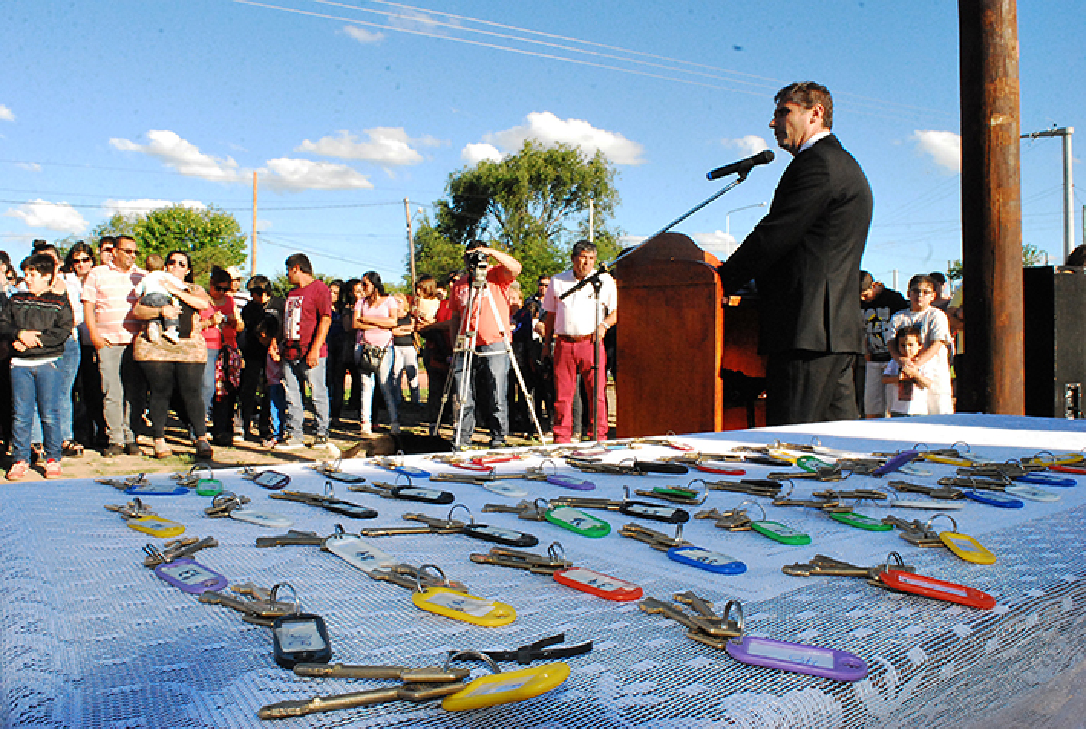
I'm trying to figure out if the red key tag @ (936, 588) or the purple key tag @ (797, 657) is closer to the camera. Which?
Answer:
the purple key tag
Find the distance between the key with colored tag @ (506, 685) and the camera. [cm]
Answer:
roughly 35.1 cm
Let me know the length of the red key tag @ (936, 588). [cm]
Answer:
roughly 5.3 cm
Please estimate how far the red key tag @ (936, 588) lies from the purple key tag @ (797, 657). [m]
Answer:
roughly 0.105 m
